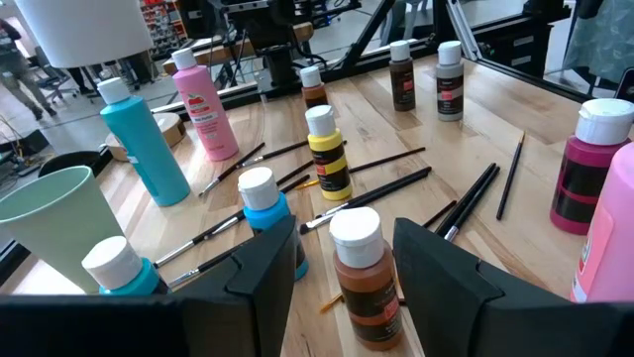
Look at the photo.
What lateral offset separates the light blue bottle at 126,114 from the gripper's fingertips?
left 23 centimetres
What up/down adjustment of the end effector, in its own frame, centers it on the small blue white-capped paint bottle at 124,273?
down 7 centimetres
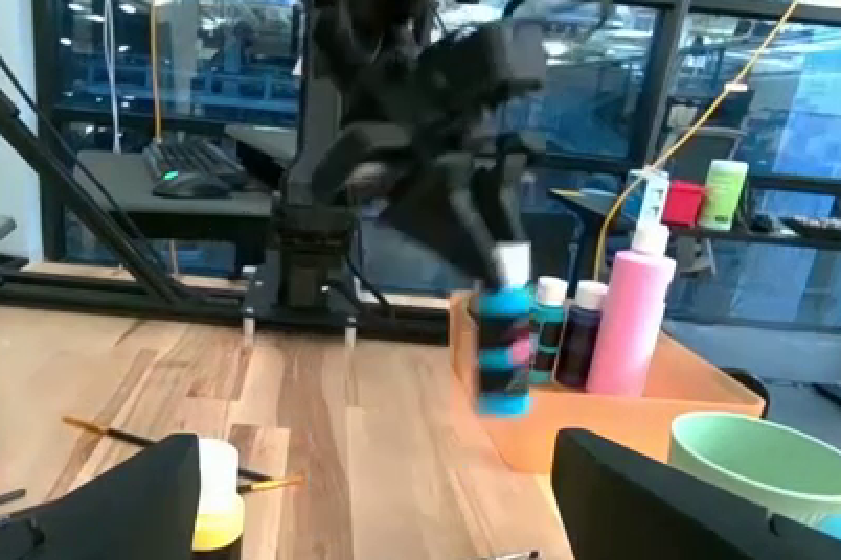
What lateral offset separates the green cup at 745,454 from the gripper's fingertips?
right 21 centimetres
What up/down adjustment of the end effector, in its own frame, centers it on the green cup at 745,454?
down 12 centimetres
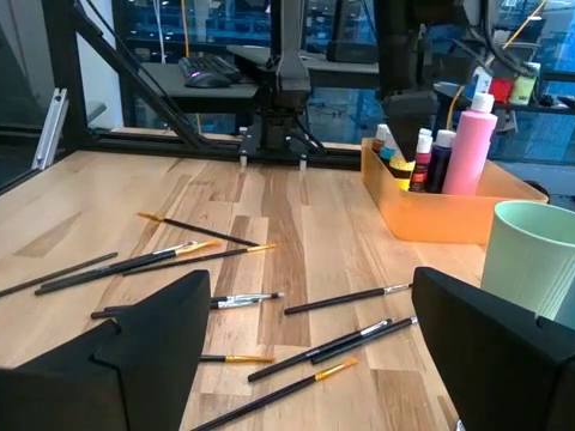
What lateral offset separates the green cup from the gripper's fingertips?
right 18 centimetres
